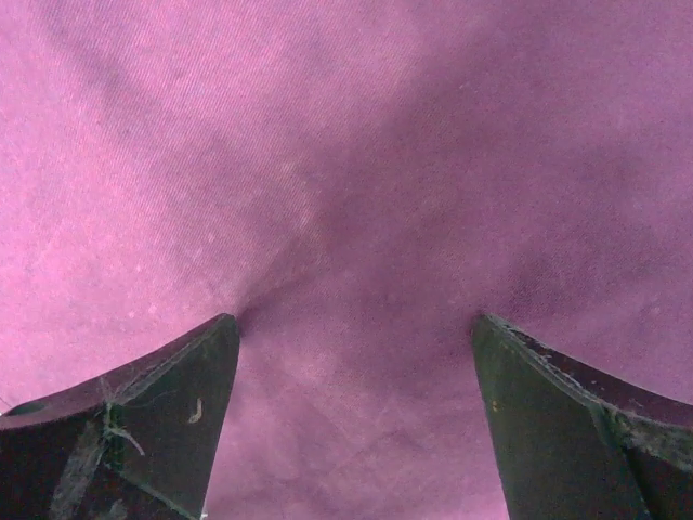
Q: Is the spot at pixel (329, 420) at a shallower depth than the spot at pixel (205, 94)?
a) Yes b) No
A: b) No
Q: What is the Euclidean distance between the spot at pixel (393, 322) and the spot at pixel (302, 199)?
a) 0.5 inches b) 1.0 inches c) 0.3 inches d) 1.9 inches
A: d) 1.9 inches
Q: Distance from the spot at pixel (329, 420) to the spot at pixel (481, 362)?
a) 2.5 inches b) 1.6 inches c) 1.1 inches
A: a) 2.5 inches
Q: Distance, the spot at pixel (354, 156) to the spot at pixel (205, 94)?
a) 1.8 inches b) 3.4 inches c) 0.9 inches d) 0.5 inches
A: a) 1.8 inches
Q: depth from camera for the spot at pixel (282, 394)
a) 6.6 inches b) 4.1 inches
A: a) 6.6 inches
Q: How far away from the viewer does the spot at pixel (393, 322) sit?
a) 6.0 inches b) 1.7 inches c) 3.2 inches
A: a) 6.0 inches
